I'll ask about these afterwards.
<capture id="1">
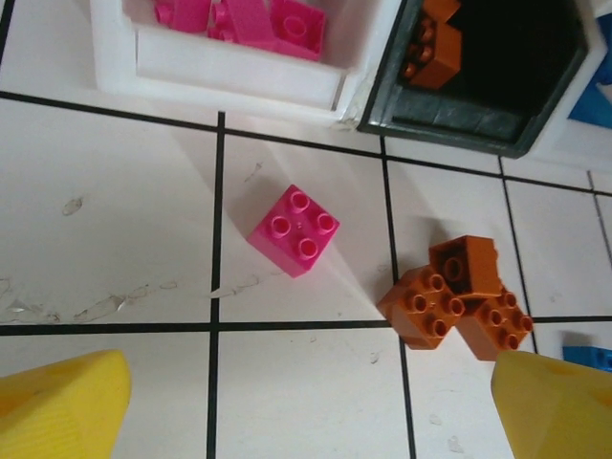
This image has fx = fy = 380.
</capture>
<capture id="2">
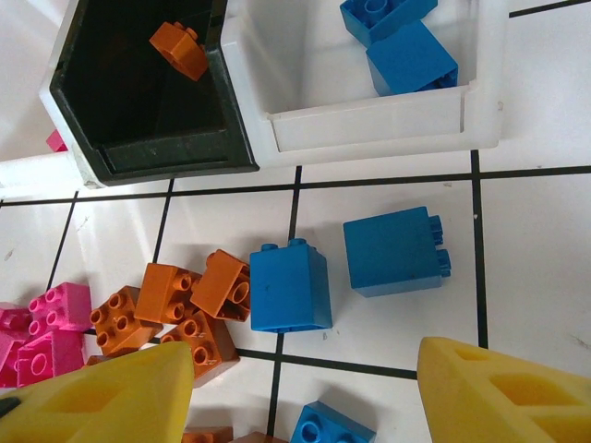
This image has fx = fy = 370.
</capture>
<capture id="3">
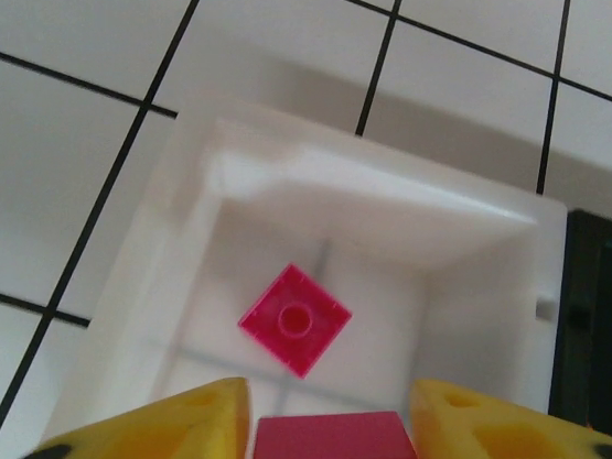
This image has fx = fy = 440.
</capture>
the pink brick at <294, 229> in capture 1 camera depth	18 cm
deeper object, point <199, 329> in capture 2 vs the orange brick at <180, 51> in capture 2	the orange brick at <180, 51> in capture 2
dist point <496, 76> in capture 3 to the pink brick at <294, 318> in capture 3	18 cm
